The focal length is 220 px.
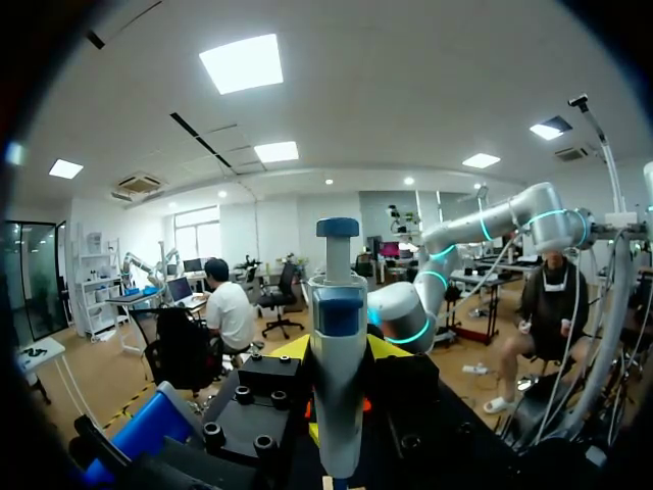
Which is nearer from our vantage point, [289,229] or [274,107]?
[274,107]

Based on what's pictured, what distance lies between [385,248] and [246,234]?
11.422 feet

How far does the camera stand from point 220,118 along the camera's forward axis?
1746mm

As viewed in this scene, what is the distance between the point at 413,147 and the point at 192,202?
15.788 ft

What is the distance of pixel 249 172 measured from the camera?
352.0 centimetres

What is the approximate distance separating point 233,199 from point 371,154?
3416mm

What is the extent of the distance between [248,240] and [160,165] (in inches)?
117.19

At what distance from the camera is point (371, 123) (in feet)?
7.643

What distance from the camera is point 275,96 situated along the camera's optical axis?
5.306 feet

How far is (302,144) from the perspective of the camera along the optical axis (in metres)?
2.788

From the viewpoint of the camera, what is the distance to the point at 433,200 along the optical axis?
5.617 metres

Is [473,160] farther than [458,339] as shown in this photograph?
Yes

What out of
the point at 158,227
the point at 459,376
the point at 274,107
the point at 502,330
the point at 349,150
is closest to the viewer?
the point at 459,376

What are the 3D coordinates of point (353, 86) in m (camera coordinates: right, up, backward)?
(0.158, 1.605, -1.588)

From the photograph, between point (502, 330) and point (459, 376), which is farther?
point (502, 330)

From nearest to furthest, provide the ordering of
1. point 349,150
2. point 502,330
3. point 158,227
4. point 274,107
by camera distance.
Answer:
point 274,107 < point 502,330 < point 349,150 < point 158,227

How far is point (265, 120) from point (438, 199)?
517.9 centimetres

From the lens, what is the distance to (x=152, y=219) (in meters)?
4.146

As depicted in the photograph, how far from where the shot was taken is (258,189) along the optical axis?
4.378 m

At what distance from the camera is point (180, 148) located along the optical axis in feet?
6.670

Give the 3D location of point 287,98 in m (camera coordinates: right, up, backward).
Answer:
(-0.490, 1.554, -1.691)

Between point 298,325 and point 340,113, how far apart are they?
2.897m

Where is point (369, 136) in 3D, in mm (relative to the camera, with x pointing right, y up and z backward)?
(464, 1674, -2690)
